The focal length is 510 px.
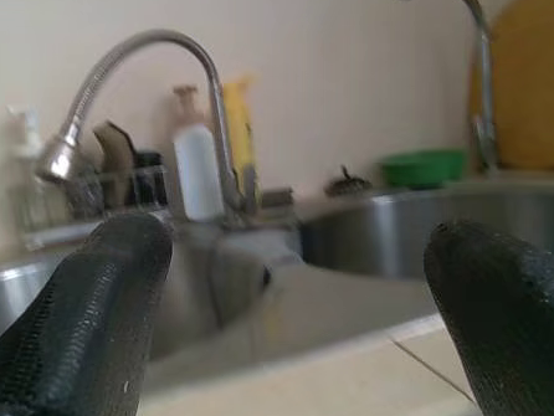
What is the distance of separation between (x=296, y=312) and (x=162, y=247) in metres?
0.294

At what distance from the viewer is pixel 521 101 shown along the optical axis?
823mm

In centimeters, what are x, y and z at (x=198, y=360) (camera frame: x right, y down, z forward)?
(-5.0, 9.6, 32.1)

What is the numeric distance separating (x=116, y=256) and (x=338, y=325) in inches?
10.96

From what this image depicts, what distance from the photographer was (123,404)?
0.242ft

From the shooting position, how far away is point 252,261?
0.540m

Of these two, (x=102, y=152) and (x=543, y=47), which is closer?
(x=102, y=152)

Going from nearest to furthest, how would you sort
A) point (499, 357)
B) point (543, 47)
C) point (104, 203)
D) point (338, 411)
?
point (499, 357) < point (338, 411) < point (104, 203) < point (543, 47)

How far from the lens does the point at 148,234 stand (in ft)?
0.299

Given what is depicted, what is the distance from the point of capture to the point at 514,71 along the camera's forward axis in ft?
2.724

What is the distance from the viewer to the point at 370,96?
85.1 centimetres

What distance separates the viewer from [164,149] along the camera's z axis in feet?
2.439

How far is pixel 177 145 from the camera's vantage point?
0.708 meters

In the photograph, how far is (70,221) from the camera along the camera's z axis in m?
0.675

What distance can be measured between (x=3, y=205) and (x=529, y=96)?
0.816 meters

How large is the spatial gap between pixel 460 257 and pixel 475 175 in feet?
2.626

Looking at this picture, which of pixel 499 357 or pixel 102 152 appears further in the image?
pixel 102 152

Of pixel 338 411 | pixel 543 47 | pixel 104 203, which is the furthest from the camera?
pixel 543 47

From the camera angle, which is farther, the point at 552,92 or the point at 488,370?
the point at 552,92

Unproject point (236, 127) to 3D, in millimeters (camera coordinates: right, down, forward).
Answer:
(-60, -120, 744)

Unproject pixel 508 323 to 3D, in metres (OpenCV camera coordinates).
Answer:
(0.034, 0.017, 0.075)

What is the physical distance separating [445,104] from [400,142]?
0.113m

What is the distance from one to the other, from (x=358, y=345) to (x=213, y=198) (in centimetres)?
45.5
